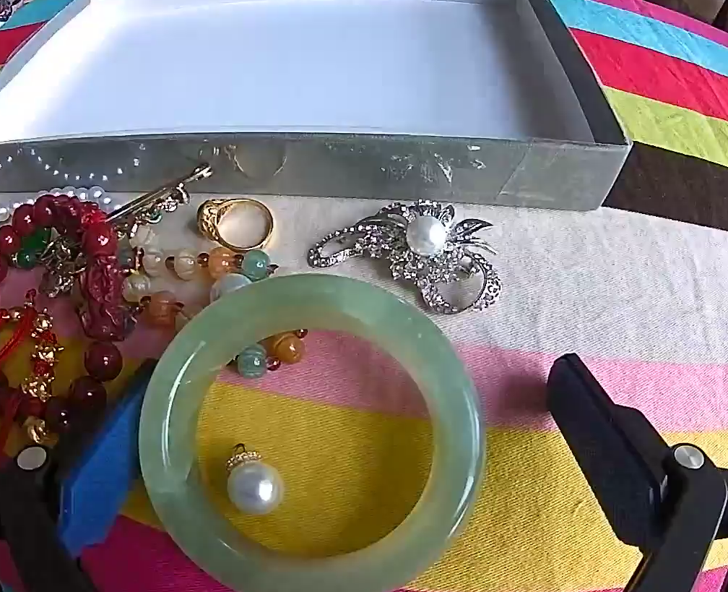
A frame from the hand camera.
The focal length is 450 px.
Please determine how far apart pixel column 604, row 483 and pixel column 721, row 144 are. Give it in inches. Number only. 8.1
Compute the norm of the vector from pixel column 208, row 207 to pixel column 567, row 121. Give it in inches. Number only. 5.6
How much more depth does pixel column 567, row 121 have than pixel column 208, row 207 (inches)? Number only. 0.9
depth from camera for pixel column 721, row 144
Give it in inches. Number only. 6.8
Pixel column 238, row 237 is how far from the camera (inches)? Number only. 5.4
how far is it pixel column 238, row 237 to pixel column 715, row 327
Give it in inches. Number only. 6.7
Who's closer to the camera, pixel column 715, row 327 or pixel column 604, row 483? pixel column 604, row 483
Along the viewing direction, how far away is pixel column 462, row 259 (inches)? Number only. 5.1
